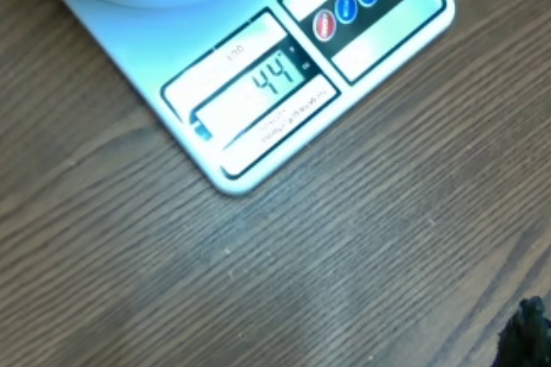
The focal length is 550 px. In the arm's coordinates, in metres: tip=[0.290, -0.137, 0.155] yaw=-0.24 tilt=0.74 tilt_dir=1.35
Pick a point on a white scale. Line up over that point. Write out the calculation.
White scale: at (254, 46)
Going straight down, the gripper lands at: (250, 316)
Offset right in the image ≈ 0.001 m
Offset up in the image ≈ 0.124 m
Image right, in the arm's axes = (cos(yaw), sin(yaw)) = (cos(-0.24), sin(-0.24)) = (0.971, -0.238)
Image up, in the arm's axes = (-sin(yaw), cos(yaw)) = (0.238, 0.971)
Move = offset right × image right + offset up × image up = 0.001 × (0.971, -0.238) + 0.124 × (0.238, 0.971) = (0.030, 0.120) m
Target = tip + move = (0.290, -0.137) + (0.030, 0.120) = (0.320, -0.017) m
Length of the move = √(0.030² + 0.120²) = 0.124 m
Lined up already (within 0.02 m)? 0.124 ≥ 0.02, so no
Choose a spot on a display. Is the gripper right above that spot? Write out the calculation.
Display: at (266, 83)
Going straight down, the gripper lands at: (250, 316)
Offset right in the image ≈ 0.006 m
Offset up in the image ≈ 0.105 m
Image right, in the arm's axes = (cos(yaw), sin(yaw)) = (cos(-0.24), sin(-0.24)) = (0.971, -0.238)
Image up, in the arm's axes = (-sin(yaw), cos(yaw)) = (0.238, 0.971)
Move = offset right × image right + offset up × image up = 0.006 × (0.971, -0.238) + 0.105 × (0.238, 0.971) = (0.031, 0.101) m
Target = tip + move = (0.290, -0.137) + (0.031, 0.101) = (0.321, -0.036) m
Length of the move = √(0.031² + 0.101²) = 0.106 m
Lined up (within 0.02 m)? 0.106 ≥ 0.02, so no
